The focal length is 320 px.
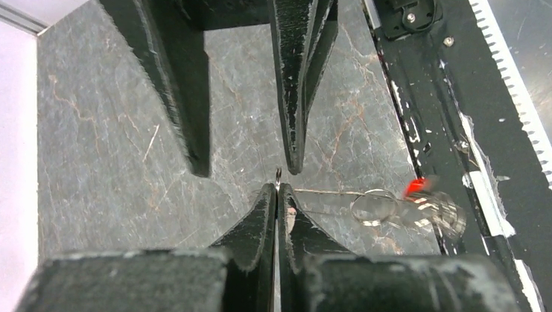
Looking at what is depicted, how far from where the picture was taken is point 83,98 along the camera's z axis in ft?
2.134

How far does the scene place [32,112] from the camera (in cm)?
71.3

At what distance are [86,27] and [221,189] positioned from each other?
501 millimetres

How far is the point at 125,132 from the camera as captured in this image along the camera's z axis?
583mm

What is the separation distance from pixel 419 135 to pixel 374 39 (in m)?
0.145

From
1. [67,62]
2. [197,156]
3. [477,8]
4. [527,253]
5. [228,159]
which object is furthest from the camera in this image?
[67,62]

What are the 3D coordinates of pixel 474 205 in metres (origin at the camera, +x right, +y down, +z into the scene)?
(0.216, 0.053, 0.344)

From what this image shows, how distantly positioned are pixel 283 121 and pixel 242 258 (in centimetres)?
6.8

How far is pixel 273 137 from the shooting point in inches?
18.05

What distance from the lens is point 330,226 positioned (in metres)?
0.407

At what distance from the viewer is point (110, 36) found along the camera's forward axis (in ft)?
2.111

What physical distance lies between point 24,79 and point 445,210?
34.59 inches

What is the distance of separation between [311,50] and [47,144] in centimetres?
73.0

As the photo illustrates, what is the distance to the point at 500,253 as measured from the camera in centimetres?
32.9

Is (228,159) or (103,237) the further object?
(103,237)

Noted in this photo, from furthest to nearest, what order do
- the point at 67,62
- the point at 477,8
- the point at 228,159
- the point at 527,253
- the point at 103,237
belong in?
1. the point at 67,62
2. the point at 103,237
3. the point at 228,159
4. the point at 477,8
5. the point at 527,253

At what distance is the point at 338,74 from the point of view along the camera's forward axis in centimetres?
43.2

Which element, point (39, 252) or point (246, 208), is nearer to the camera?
point (246, 208)

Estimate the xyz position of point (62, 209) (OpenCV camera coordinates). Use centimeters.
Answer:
(-41.2, 10.3, 62.4)

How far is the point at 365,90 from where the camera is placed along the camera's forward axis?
0.413 meters

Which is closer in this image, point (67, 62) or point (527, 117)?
point (527, 117)

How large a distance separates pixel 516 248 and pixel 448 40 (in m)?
0.241

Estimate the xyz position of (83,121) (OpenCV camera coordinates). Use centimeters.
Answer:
(-38.0, -6.8, 63.8)
